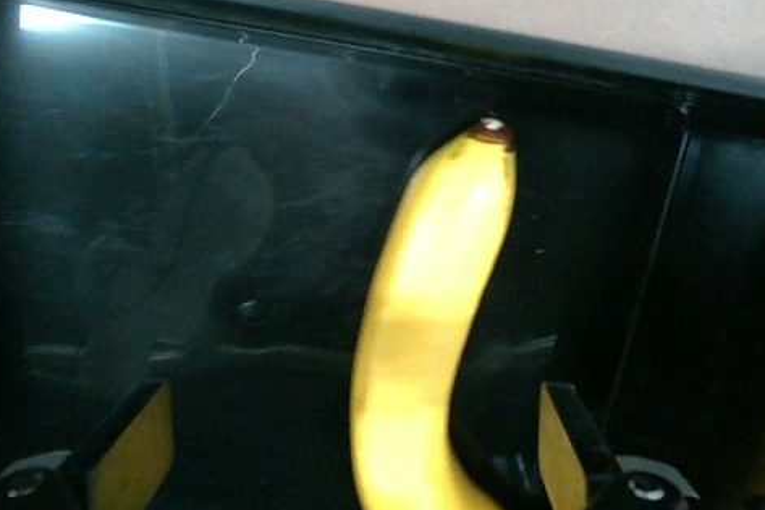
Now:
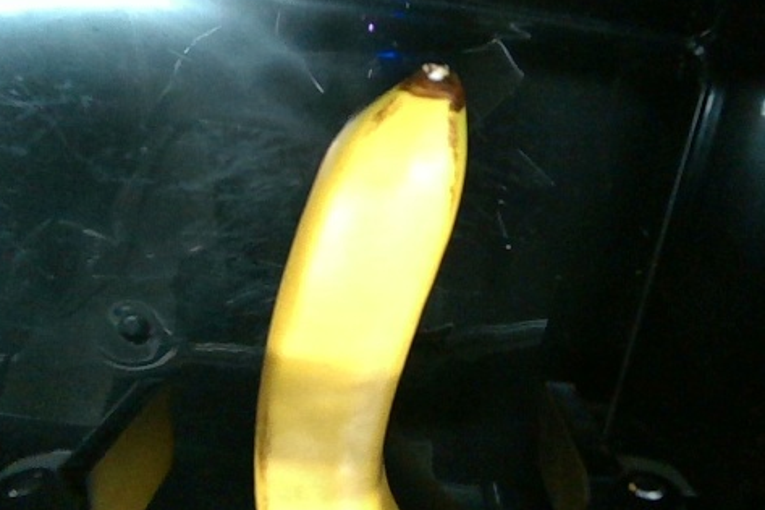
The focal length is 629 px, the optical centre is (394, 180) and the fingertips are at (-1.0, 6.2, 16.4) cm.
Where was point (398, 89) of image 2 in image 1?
[465, 136]
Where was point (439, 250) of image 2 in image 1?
[495, 252]
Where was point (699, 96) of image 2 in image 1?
[682, 140]
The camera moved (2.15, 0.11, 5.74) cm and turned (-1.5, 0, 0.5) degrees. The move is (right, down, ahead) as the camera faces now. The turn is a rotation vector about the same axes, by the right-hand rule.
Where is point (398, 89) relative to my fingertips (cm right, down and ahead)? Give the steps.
Match in image 1: (465, 136)
Lens distortion: small
Without the rotation = (465, 136) rotated by (1.5, 0, -0.5) degrees = (465, 119)
Parallax in x = 465 - 398 = 67 px
Pixels from centre = 465 - 394 = 71 px
Depth = (focal length × move right - pixels from centre × move ahead) / parallax = (629 × 2.15 - 71 × 5.74) / 67 = (1352.35 - 407.54) / 67 = 944.81 / 67 = 14.1 cm
Right of the camera = (x - centre x) × depth / focal length = (398 - 394) × 14.1 / 629 = 0.1 cm
Down from the camera = (y - centre y) × depth / focal length = (89 - 180) × 14.1 / 629 = -2.0 cm
From the fingertips = (right, down, depth) - fingertips = (0.1, -2.0, 14.1) - (-1.0, 6.2, 16.4) = (1.1, -8.2, -2.3) cm
If I closed now, would that point be between the fingertips? no
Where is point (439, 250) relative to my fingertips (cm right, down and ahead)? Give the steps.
Match in image 1: (495, 252)
Lens distortion: small
Without the rotation = (495, 252) rotated by (1.5, 0, -0.5) degrees = (495, 234)
Parallax in x = 495 - 439 = 56 px
Pixels from centre = 495 - 394 = 101 px
Depth = (focal length × move right - pixels from centre × move ahead) / parallax = (629 × 2.15 - 101 × 5.74) / 56 = (1352.35 - 579.74) / 56 = 772.61 / 56 = 13.8 cm
Right of the camera = (x - centre x) × depth / focal length = (439 - 394) × 13.8 / 629 = 1.0 cm
Down from the camera = (y - centre y) × depth / focal length = (250 - 180) × 13.8 / 629 = 1.5 cm
From the fingertips = (right, down, depth) - fingertips = (1.0, 1.5, 13.8) - (-1.0, 6.2, 16.4) = (2.0, -4.7, -2.6) cm
If I closed now, would that point be between the fingertips? no
